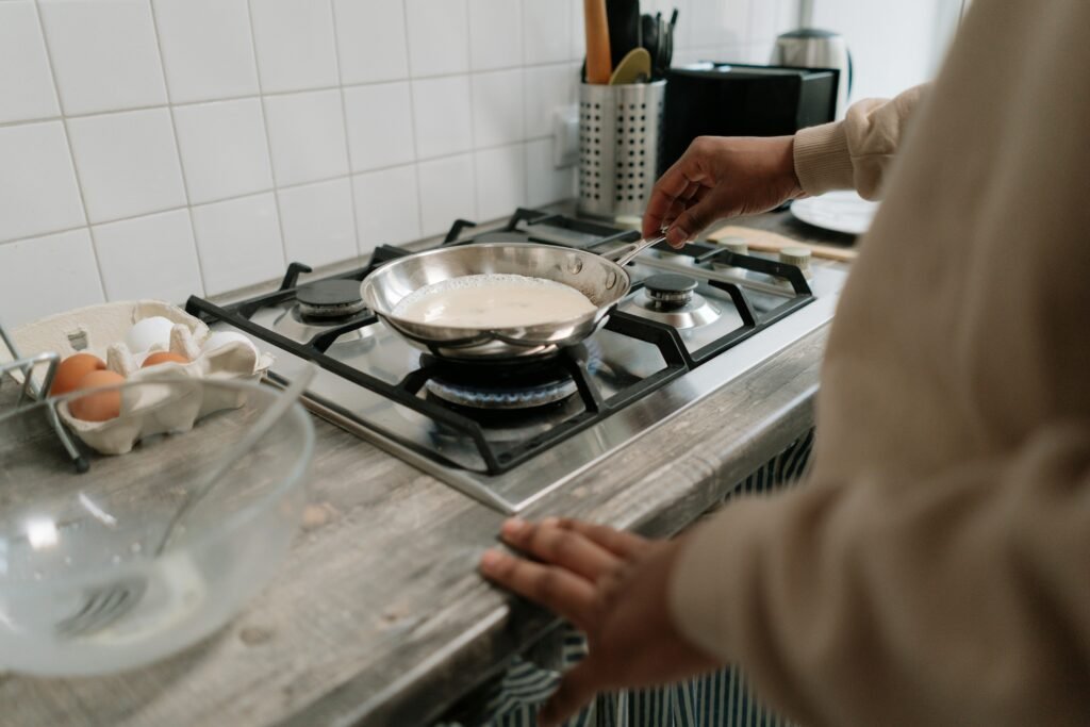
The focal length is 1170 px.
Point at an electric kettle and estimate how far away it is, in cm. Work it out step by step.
Location: (816, 58)
Opposite edges: (782, 34), (851, 83)
Size in the image = √((851 − 782)² + (83 − 34)²) = 85 px
Real size ≈ 12.1 cm
Depth = focal length × real size / size in the image = 1170 × 12.1 / 85 = 166.6 cm
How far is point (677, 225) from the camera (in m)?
1.22
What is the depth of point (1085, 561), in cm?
66.3
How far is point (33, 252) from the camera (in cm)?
112.2
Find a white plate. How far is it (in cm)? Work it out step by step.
Location: (836, 212)
Opposite edges: (791, 209), (873, 215)
Size in the image = √((873 − 791)² + (215 − 209)²) = 82 px
Real size ≈ 10.5 cm
Depth = focal length × real size / size in the image = 1170 × 10.5 / 82 = 149.8 cm
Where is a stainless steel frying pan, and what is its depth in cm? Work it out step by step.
Location: (500, 261)
Opposite edges: (367, 304), (629, 284)
Size in the image = √((629 − 367)² + (304 − 284)²) = 263 px
Real size ≈ 25.4 cm
Depth = focal length × real size / size in the image = 1170 × 25.4 / 263 = 113.0 cm
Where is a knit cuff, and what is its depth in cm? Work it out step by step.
Location: (823, 160)
Opposite edges: (819, 127), (827, 191)
Size in the image = √((827 − 819)² + (191 − 127)²) = 64 px
Real size ≈ 6.6 cm
Depth = focal length × real size / size in the image = 1170 × 6.6 / 64 = 120.7 cm
